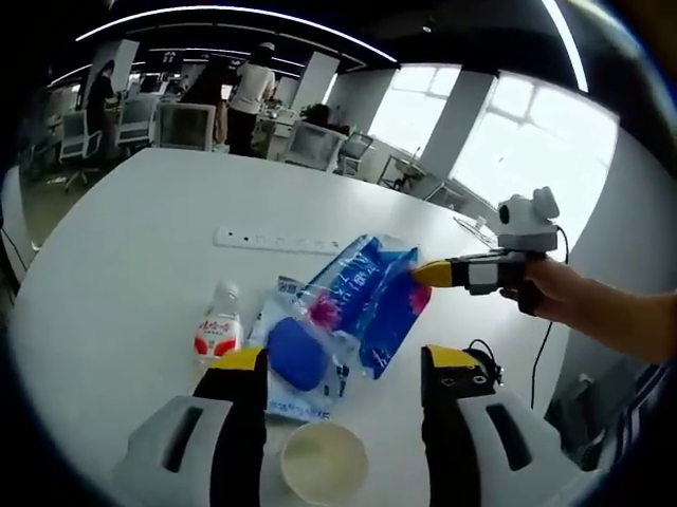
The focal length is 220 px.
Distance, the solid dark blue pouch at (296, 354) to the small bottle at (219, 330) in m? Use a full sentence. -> The Euclidean distance from the solid dark blue pouch at (296, 354) to the small bottle at (219, 330) measures 0.092 meters.
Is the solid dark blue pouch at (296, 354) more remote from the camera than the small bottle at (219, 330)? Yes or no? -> Yes
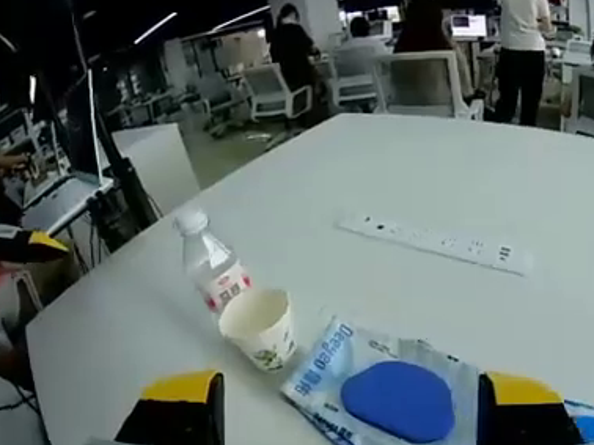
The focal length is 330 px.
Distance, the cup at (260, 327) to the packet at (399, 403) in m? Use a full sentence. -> The Euclidean distance from the cup at (260, 327) to the packet at (399, 403) measures 0.158 meters.
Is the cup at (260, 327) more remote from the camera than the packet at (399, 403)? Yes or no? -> Yes
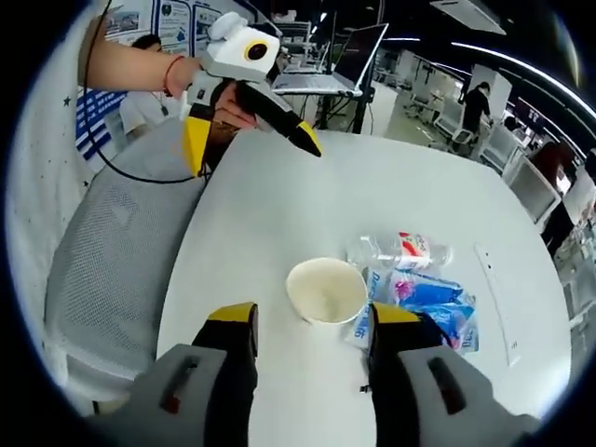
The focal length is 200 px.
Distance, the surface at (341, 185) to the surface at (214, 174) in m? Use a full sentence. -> The Euclidean distance from the surface at (341, 185) to the surface at (214, 174) measures 0.280 meters.
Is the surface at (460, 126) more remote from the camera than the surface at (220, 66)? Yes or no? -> Yes
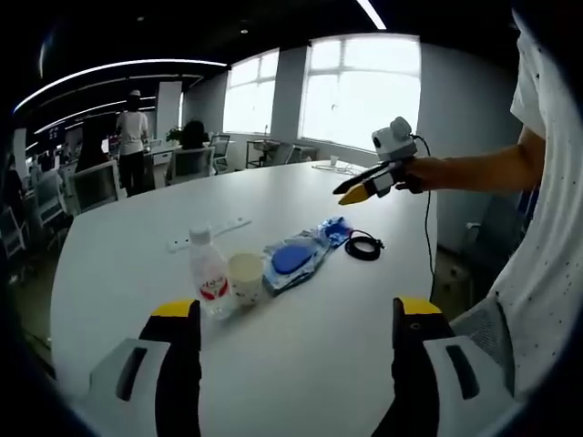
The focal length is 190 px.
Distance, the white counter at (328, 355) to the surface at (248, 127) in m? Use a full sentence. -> The Euclidean distance from the white counter at (328, 355) to the surface at (248, 127) measures 4.105 meters.
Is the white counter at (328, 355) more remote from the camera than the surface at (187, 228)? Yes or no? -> No
